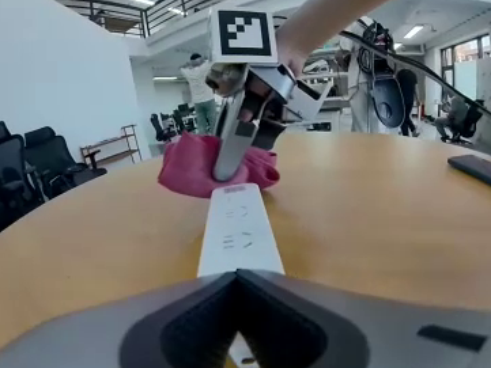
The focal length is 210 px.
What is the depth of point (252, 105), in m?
0.211
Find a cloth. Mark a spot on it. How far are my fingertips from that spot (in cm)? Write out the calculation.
Where the fingertips would meet: at (249, 266), depth ≈ 11.0 cm
Cloth: at (189, 159), depth ≈ 22.4 cm
Forward = object depth − fingertip depth = 22.4 − 11.0 = 11.4 cm
Right of the fingertips ≈ -5.8 cm
Down from the fingertips ≈ -6.7 cm
Straight-line distance = √(forward² + right² + down²) = √(11.4² + (-5.8)² + (-6.7)²) = 14.4 cm
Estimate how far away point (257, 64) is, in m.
0.177
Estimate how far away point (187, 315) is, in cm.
6.9
